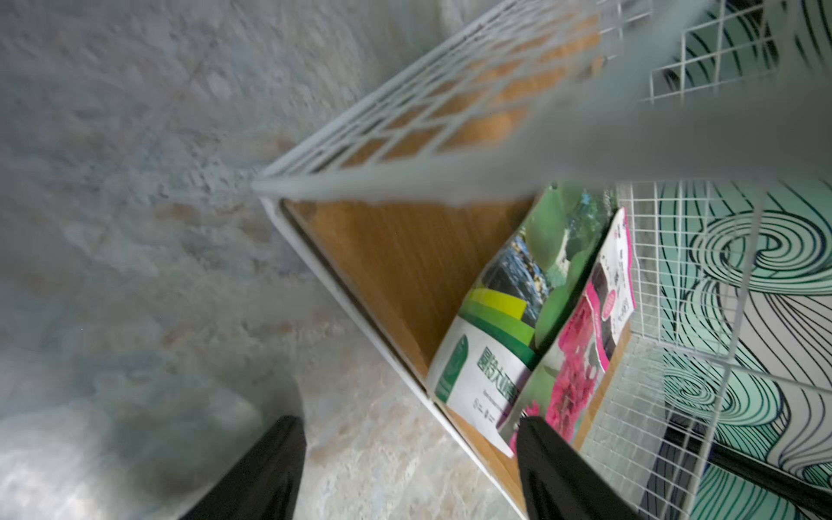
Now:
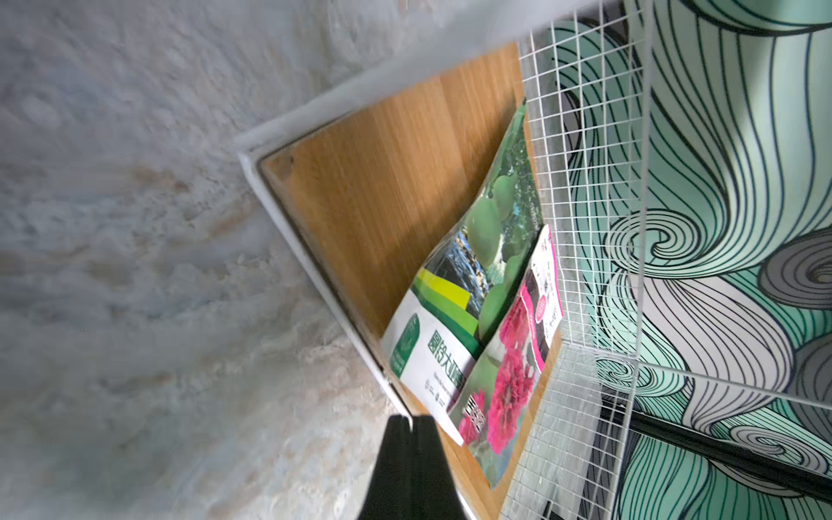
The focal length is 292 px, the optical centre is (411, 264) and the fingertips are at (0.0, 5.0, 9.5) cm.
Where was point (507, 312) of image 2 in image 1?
[568, 316]
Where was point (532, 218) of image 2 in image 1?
[605, 203]
